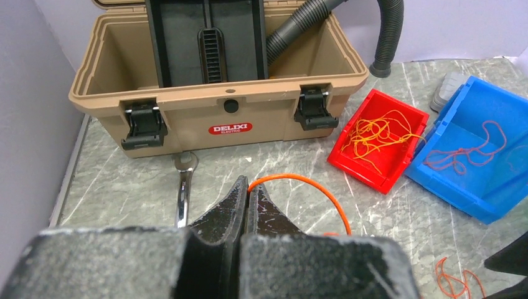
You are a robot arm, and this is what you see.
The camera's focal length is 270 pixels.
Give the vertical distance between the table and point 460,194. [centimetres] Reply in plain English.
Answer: It's 5.2 centimeters up.
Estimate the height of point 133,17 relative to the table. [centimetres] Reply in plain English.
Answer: It's 17.2 centimeters up.
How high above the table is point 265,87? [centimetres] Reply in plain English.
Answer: Its height is 17.3 centimeters.
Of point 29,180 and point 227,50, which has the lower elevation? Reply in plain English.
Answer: It's point 29,180.
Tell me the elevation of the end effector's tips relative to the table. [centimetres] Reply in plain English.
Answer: The drop is 31.0 centimeters.
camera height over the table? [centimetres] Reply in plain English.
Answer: It's 44.2 centimeters up.
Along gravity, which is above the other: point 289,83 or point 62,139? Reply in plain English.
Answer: Point 289,83 is higher.
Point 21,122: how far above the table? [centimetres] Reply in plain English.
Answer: It's 9.5 centimeters up.
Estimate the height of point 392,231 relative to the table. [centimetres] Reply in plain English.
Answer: Its height is 0.0 centimeters.
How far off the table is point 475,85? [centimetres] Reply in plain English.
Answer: Its height is 10.3 centimeters.
